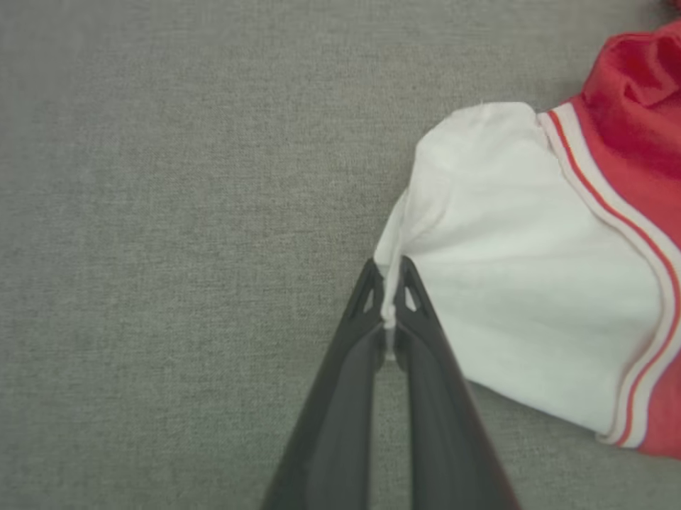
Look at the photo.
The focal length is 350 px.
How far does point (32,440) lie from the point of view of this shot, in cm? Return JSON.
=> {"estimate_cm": 13.3}
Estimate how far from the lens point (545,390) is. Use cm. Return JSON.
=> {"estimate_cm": 13.0}
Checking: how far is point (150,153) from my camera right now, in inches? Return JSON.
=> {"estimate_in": 6.3}
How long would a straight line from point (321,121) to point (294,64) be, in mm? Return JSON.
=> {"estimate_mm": 37}
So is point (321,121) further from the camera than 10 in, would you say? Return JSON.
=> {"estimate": false}
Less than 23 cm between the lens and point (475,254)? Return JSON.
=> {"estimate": true}
